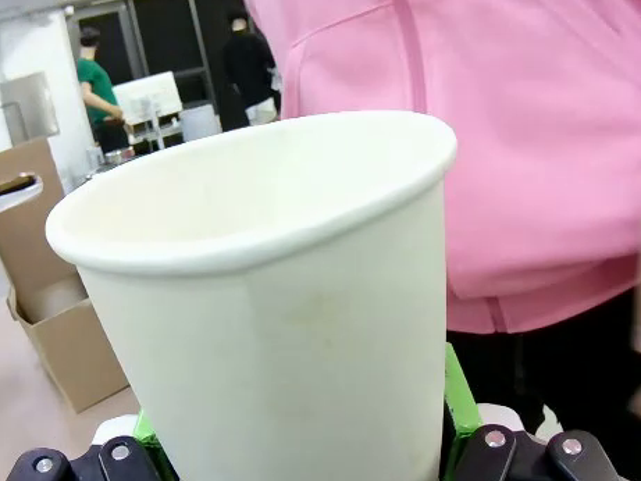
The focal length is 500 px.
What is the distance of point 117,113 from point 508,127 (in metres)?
4.030

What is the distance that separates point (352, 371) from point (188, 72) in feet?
21.113

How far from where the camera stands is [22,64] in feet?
16.211

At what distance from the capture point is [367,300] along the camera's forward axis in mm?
77

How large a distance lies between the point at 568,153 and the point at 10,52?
626.0cm

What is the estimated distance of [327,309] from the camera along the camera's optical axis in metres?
0.074

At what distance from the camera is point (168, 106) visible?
468.5cm

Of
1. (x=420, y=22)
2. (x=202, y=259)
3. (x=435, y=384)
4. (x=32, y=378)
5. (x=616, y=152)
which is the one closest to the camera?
(x=202, y=259)

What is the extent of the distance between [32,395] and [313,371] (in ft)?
1.485

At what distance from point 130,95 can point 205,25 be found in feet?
6.357

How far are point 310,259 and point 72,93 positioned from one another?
627.6cm

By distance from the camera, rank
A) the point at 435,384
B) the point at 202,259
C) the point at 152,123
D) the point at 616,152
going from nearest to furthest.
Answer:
the point at 202,259 → the point at 435,384 → the point at 616,152 → the point at 152,123

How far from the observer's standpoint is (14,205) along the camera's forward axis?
39.4 centimetres

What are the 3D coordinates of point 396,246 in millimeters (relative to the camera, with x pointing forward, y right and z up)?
(77, 12, -1)

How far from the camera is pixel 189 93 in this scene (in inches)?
237.75

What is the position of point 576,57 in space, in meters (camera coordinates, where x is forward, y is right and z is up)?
(0.249, 0.146, 0.102)

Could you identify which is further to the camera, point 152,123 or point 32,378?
point 152,123

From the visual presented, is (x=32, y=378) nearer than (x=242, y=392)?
No

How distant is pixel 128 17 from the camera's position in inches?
214.38

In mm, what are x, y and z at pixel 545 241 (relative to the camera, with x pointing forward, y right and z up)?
(267, 127, 0)

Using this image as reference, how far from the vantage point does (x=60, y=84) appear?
5249 mm

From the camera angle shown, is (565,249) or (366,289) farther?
(565,249)

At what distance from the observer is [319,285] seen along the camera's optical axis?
7.2 cm
